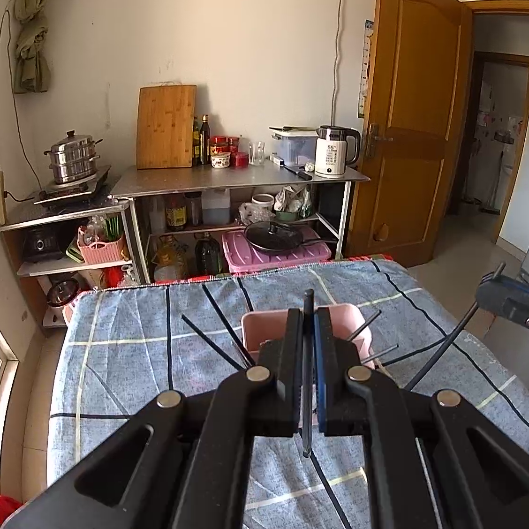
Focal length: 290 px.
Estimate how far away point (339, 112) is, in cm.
165.3
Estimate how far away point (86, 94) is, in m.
1.028
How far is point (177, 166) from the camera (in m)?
1.358
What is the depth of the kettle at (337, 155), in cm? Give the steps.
True size ~ 23.9 cm
Opposite edges: (336, 177), (339, 126)
Size in pixels = sqrt((339 - 336)**2 + (177 - 126)**2) = 51 px
Depth = focal length * true size / size in pixels = 290 * 23.9 / 51 = 135.9 cm
